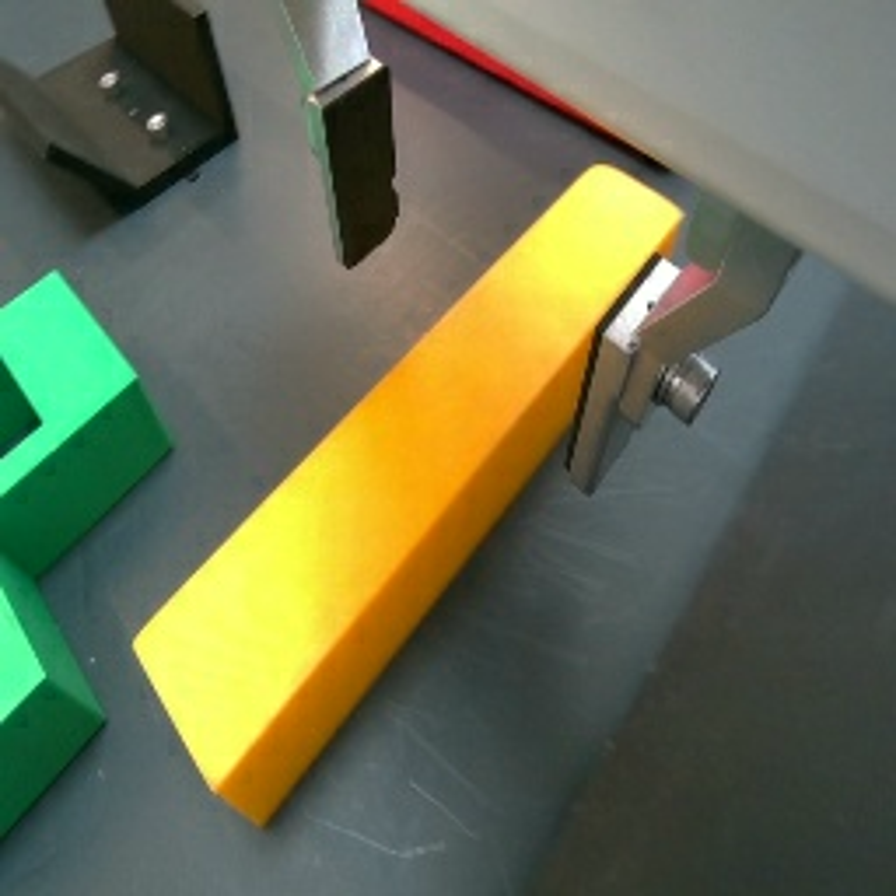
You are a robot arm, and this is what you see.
The width of the yellow bar is 5.0 centimetres.
For the yellow bar versus the green notched block at (78, 428), the deeper object is the green notched block.
